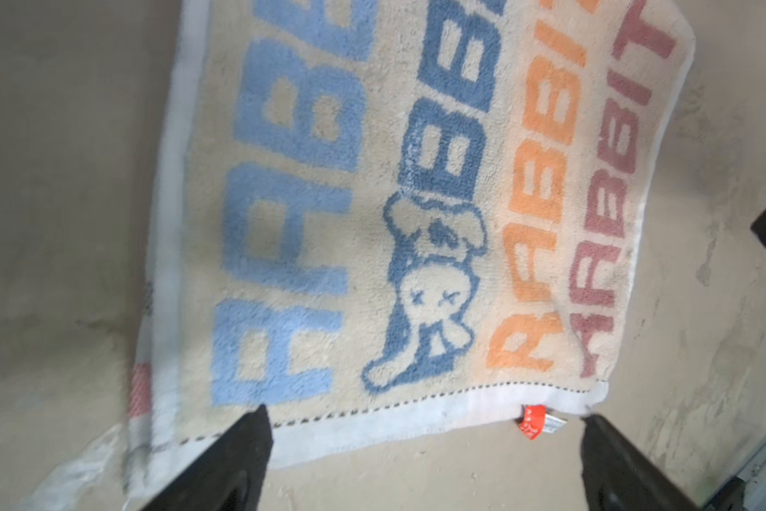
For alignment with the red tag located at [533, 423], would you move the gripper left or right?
Right.
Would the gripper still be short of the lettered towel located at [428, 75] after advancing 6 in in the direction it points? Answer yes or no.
No.
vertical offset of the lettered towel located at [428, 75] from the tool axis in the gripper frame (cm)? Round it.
7 cm up.
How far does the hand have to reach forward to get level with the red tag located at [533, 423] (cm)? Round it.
9 cm.
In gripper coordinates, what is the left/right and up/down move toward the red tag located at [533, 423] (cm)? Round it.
7 cm right and 11 cm down.
